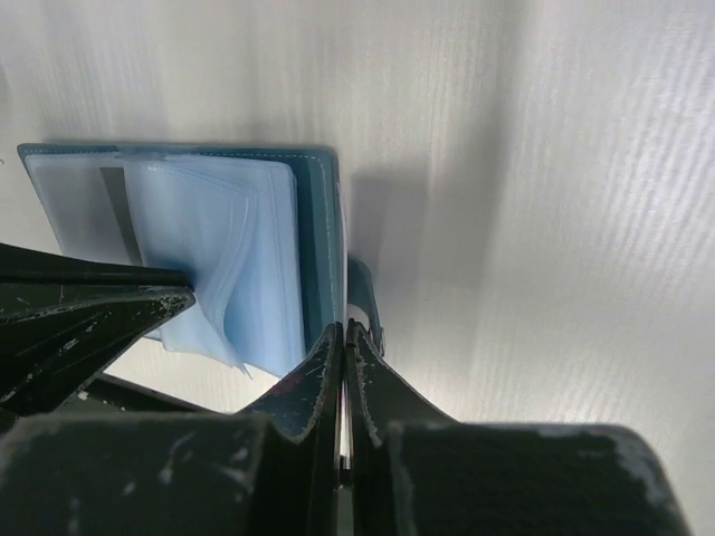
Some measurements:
Need depth of the spot at (322, 217) from the camera. I need it in centimetres. Round it. Reply in plain English. The estimated depth of the spot at (322, 217) from the camera is 16 centimetres.
Need depth of the spot at (251, 195) from the camera. I need it in centimetres. Round it. Reply in plain English. The estimated depth of the spot at (251, 195) from the camera is 17 centimetres.
Need depth of the spot at (329, 412) from the camera. I need it in centimetres. Round it. Reply in plain English. The estimated depth of the spot at (329, 412) from the camera is 8 centimetres.
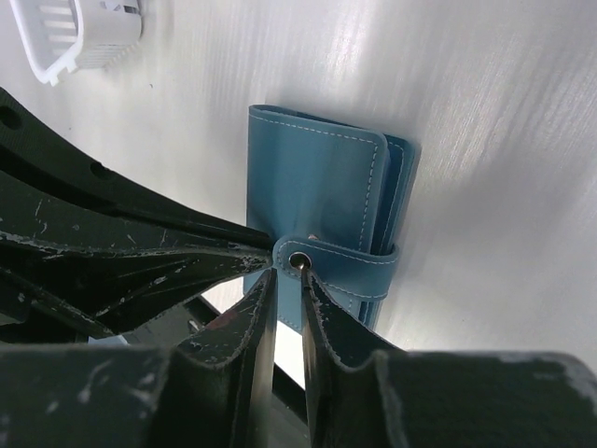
Need depth of the spot at (420, 224) from the camera. I need it in centimetres. Round it. Reply in plain English. The estimated depth of the spot at (420, 224) from the camera is 14 centimetres.
Need depth of the spot at (147, 79) from the camera. I need it in centimetres. Round it. Reply in plain English. The estimated depth of the spot at (147, 79) from the camera is 24 centimetres.
Need depth of the spot at (10, 158) from the camera. I need it in centimetres. Round it. Reply in plain English. The estimated depth of the spot at (10, 158) from the camera is 11 centimetres.
